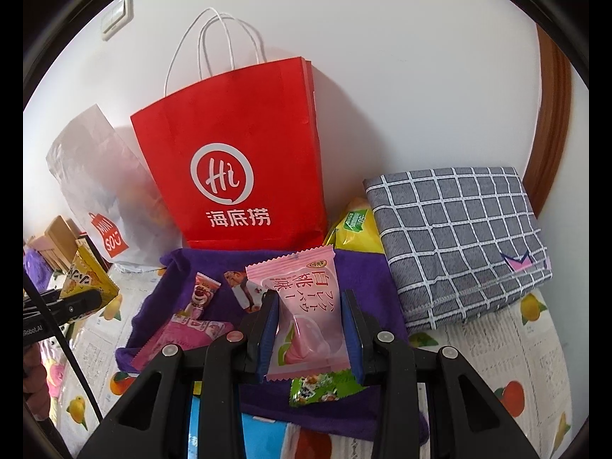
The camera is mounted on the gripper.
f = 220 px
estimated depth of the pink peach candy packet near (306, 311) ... 10 centimetres
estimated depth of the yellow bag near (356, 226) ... 30 centimetres
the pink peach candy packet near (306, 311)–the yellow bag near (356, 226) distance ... 22 centimetres
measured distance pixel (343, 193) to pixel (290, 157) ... 16 centimetres
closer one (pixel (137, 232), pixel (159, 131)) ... Pixel (159, 131)
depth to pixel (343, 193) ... 36 centimetres
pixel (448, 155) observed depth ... 30 centimetres
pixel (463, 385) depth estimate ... 5 centimetres
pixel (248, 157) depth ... 22 centimetres
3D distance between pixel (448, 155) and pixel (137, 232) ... 54 centimetres
